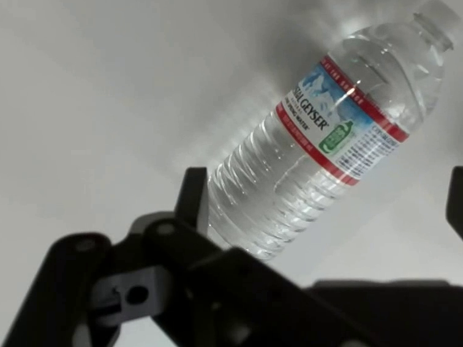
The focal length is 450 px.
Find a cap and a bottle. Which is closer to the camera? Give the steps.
Cap: pixel (436, 13), depth ≈ 25.8 cm
Bottle: pixel (361, 101), depth ≈ 22.7 cm
Depths: 22.7 < 25.8
Closer: bottle
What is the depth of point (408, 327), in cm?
8.4
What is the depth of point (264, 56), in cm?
28.4
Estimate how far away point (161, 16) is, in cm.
27.7
